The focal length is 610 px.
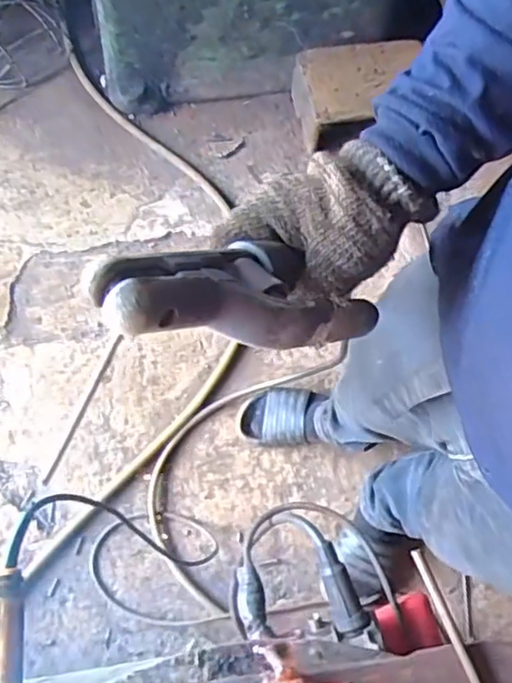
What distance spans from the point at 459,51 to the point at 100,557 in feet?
3.290

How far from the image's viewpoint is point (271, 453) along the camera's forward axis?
1.163m

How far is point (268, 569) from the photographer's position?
1.099 meters

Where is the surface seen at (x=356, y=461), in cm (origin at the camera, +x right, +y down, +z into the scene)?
(18.6, 22.0, 116.8)

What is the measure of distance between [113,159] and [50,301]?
1.181ft

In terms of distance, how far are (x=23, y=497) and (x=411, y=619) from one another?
68.8cm

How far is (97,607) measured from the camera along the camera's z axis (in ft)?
3.525

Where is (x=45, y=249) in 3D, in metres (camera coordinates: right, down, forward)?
(-0.441, -0.194, 1.266)

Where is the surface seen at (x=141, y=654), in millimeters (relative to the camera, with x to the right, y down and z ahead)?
(-187, 505, 1051)

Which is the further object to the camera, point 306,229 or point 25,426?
point 25,426

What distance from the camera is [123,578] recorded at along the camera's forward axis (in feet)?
3.558

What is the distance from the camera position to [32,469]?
3.690 ft

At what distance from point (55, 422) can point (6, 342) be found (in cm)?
19.7

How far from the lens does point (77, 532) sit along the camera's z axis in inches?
43.47

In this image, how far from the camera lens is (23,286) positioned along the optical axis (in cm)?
123.4

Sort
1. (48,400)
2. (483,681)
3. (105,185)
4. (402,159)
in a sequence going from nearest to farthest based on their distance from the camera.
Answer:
(483,681)
(402,159)
(48,400)
(105,185)

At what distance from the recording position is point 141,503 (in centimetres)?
112.4

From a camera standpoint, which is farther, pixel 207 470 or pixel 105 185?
pixel 105 185

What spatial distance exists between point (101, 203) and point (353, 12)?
0.687 metres

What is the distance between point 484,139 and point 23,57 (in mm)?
1315

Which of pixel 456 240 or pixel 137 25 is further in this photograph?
pixel 137 25

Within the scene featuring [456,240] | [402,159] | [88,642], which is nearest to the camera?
[402,159]

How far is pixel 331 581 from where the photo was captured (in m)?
0.751
